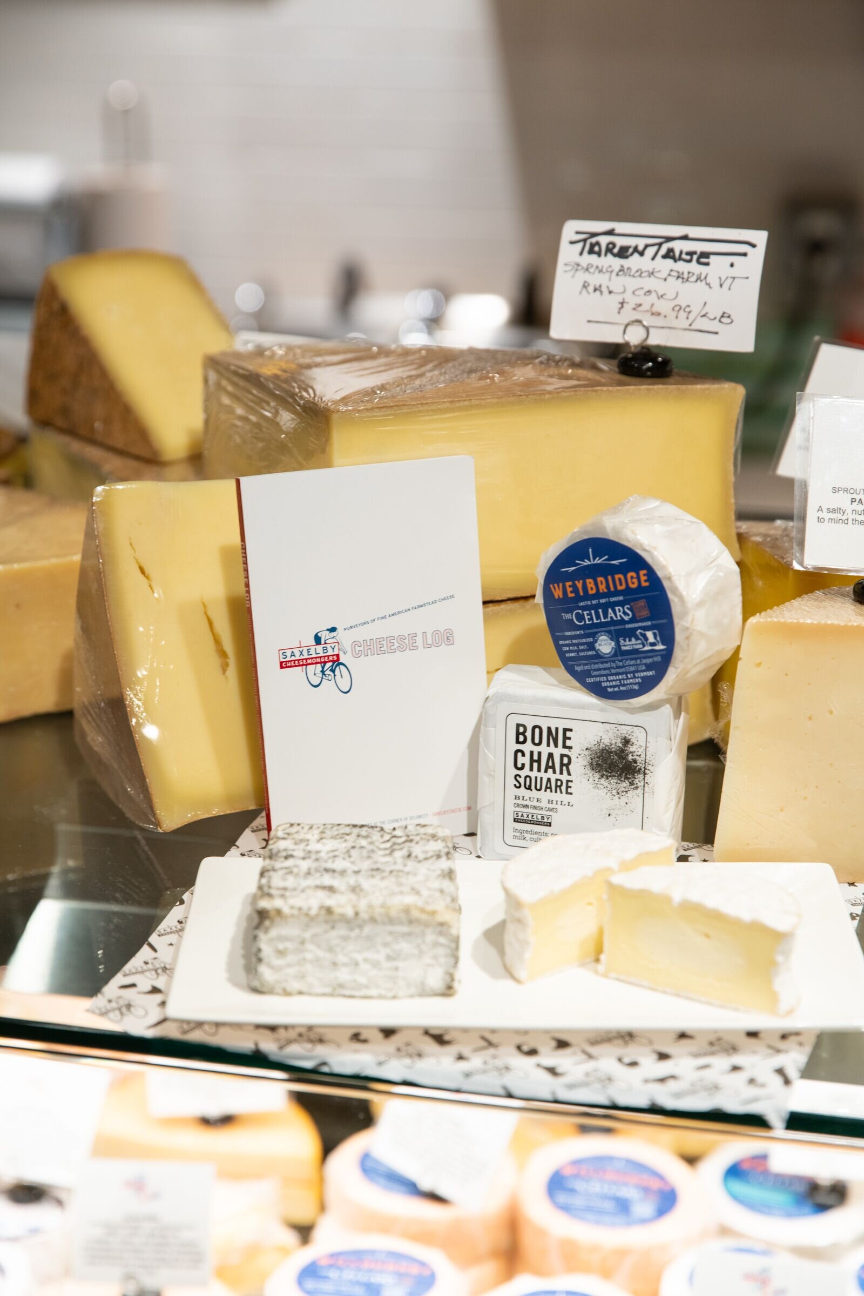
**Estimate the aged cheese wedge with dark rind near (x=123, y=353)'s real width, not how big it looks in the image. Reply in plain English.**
The width across the aged cheese wedge with dark rind near (x=123, y=353) works out to 15.5 cm.

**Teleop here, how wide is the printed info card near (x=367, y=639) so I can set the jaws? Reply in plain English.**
From the image, the width of the printed info card near (x=367, y=639) is estimated at 12.9 cm.

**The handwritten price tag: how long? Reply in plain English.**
The physical length of the handwritten price tag comes to roughly 12.5 cm.

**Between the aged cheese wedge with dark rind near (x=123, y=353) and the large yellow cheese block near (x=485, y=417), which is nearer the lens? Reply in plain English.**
Weighing the large yellow cheese block near (x=485, y=417) against the aged cheese wedge with dark rind near (x=123, y=353) for camera distance, the nearer is the large yellow cheese block.

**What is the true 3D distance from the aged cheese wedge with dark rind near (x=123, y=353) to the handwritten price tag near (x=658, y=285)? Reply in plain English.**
From the aged cheese wedge with dark rind near (x=123, y=353) to the handwritten price tag near (x=658, y=285) it is 45.2 cm.

